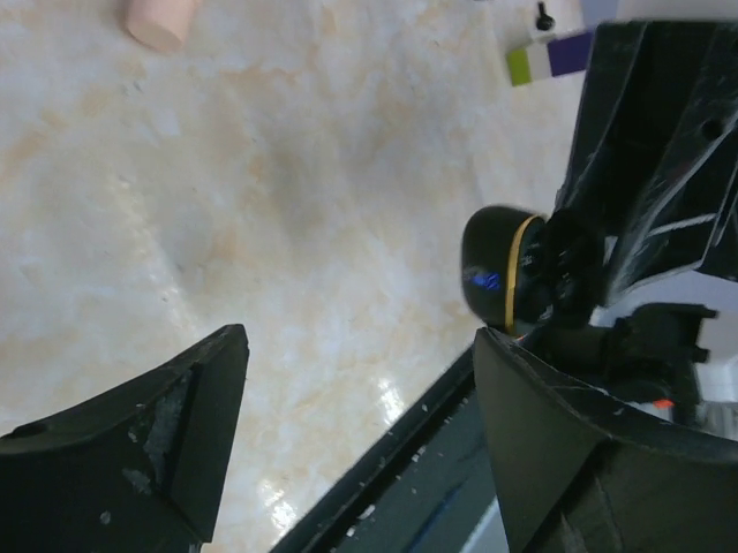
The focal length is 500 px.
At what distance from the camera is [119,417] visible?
79 millimetres

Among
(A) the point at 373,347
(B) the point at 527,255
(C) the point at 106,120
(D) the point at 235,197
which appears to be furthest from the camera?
(A) the point at 373,347

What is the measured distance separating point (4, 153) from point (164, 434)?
0.175 metres

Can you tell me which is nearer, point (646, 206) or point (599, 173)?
point (646, 206)

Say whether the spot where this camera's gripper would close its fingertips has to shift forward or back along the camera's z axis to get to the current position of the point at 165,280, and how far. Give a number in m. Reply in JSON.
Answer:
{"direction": "forward", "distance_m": 0.096}

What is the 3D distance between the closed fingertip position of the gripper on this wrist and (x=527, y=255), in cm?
8.0

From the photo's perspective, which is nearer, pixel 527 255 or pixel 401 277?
pixel 527 255

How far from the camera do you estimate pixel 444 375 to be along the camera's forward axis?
42.3 cm

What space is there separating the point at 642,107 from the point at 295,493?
284 millimetres

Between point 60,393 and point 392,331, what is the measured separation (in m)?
0.219

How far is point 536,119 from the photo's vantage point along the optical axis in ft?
1.720

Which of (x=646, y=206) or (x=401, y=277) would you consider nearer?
(x=646, y=206)

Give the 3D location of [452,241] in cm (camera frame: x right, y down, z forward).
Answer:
(7.0, -3.0, 42.2)

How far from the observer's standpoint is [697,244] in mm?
229

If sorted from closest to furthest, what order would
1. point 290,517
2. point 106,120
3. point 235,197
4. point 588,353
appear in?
point 106,120 < point 235,197 < point 290,517 < point 588,353

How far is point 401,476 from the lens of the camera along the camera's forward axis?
38.1 centimetres

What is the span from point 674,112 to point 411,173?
0.190m

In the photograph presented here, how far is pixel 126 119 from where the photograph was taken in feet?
0.753

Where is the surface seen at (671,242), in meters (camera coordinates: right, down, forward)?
(0.137, -0.015, 0.228)

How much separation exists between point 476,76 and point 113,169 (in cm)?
32.9

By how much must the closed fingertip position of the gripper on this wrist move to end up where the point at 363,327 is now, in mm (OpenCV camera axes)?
(0, 16, 199)

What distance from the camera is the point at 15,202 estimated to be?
0.199 m

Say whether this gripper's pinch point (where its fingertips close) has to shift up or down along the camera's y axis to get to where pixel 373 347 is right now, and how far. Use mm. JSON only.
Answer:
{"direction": "down", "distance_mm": 31}

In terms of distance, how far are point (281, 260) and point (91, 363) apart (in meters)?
0.116

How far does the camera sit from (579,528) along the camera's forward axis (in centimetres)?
7.4

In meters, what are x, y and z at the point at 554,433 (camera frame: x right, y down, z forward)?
(0.031, 0.027, 0.085)

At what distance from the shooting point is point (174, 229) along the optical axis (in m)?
0.248
